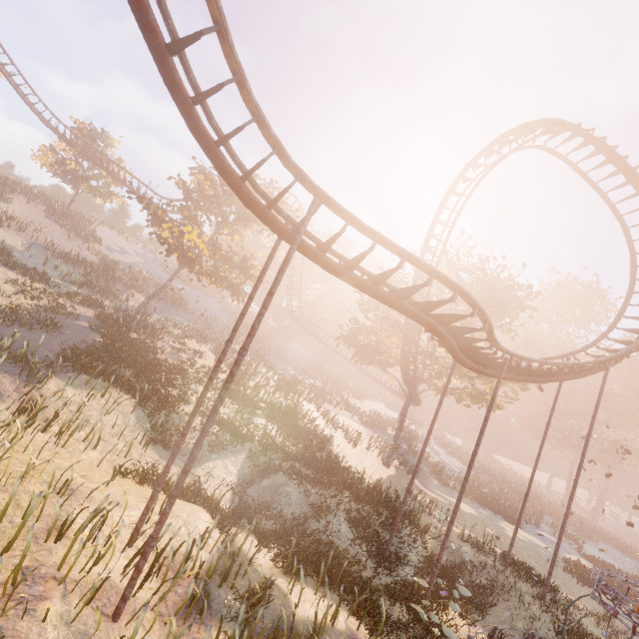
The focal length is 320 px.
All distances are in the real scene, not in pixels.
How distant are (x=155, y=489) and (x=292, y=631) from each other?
4863mm

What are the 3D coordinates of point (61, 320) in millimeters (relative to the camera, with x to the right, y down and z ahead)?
(-15361, 89, 19016)

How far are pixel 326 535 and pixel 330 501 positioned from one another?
6.32 ft

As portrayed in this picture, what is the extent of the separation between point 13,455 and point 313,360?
4976cm

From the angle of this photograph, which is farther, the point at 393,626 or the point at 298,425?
the point at 298,425

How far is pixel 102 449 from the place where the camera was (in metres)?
12.1

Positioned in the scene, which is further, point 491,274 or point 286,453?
point 491,274

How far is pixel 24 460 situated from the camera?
896 centimetres

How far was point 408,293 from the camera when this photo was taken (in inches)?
351

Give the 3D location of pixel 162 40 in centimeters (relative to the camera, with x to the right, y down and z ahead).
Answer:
(-296, -525, 601)

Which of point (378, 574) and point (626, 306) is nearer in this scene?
point (378, 574)

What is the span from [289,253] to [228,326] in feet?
112

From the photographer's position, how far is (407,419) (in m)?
54.5

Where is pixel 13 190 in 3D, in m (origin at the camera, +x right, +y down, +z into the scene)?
(-35.98, -15.20, 37.56)

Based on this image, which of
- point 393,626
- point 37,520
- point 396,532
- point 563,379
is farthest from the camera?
point 563,379

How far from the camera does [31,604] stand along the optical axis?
212 inches

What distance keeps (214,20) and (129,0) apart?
4.81ft

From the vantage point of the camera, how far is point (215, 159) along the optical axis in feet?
23.6

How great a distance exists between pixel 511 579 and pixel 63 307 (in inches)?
1170

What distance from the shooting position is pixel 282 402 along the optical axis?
86.1 feet

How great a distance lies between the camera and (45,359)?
44.0ft

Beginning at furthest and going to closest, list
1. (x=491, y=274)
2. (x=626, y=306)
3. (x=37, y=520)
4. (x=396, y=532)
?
(x=491, y=274)
(x=626, y=306)
(x=396, y=532)
(x=37, y=520)

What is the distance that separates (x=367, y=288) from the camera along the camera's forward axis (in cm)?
883
